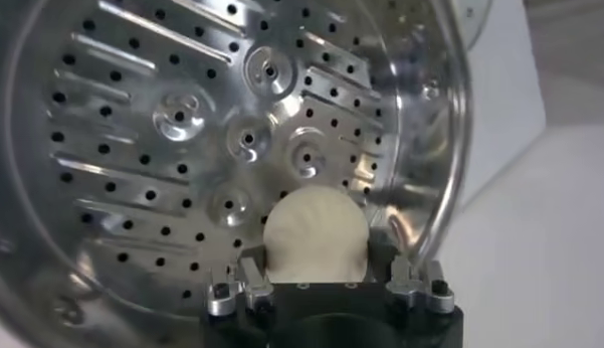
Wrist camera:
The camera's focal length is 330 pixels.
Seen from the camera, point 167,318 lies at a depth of 238 millimetres.
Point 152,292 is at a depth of 235 millimetres.
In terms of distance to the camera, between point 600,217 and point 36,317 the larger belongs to point 600,217.
